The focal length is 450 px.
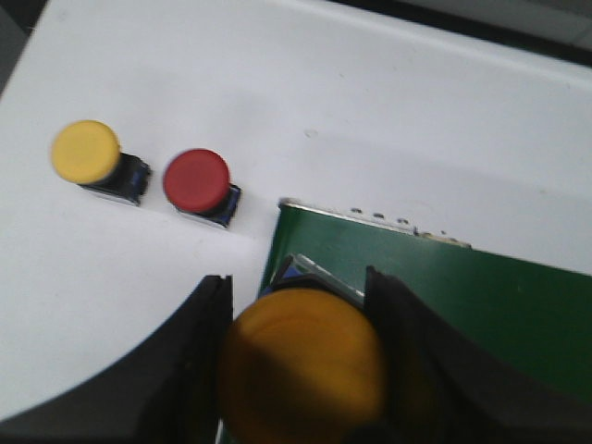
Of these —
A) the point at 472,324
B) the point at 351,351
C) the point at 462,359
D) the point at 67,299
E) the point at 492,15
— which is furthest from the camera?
the point at 492,15

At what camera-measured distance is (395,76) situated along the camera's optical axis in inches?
14.28

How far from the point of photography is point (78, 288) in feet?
1.03

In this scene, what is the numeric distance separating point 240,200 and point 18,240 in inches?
6.12

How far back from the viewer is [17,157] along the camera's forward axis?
0.33m

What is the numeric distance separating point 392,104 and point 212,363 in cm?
29.5

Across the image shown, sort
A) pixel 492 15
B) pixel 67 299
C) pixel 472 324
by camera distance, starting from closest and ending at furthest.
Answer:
pixel 472 324, pixel 67 299, pixel 492 15

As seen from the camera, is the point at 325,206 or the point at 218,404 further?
the point at 325,206

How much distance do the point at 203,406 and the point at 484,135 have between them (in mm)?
323

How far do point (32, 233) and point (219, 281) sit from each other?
26.1 cm

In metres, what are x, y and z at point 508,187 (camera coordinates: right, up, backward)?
(0.159, 0.011, -0.344)

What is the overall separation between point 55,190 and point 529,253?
34.4 cm

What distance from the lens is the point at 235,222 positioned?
1.074 ft

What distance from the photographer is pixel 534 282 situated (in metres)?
0.26

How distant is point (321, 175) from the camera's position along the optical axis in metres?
0.34

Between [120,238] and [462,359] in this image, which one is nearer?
[462,359]

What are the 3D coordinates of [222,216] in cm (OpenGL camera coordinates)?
(-5.0, -1.0, -30.2)

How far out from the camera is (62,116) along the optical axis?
34.0 cm

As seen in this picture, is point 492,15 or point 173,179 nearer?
point 173,179

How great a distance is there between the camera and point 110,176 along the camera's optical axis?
27.4 centimetres

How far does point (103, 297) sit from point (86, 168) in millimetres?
102

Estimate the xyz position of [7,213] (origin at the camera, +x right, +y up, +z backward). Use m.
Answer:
(-0.203, -0.008, -0.322)

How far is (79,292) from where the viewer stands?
1.025 feet
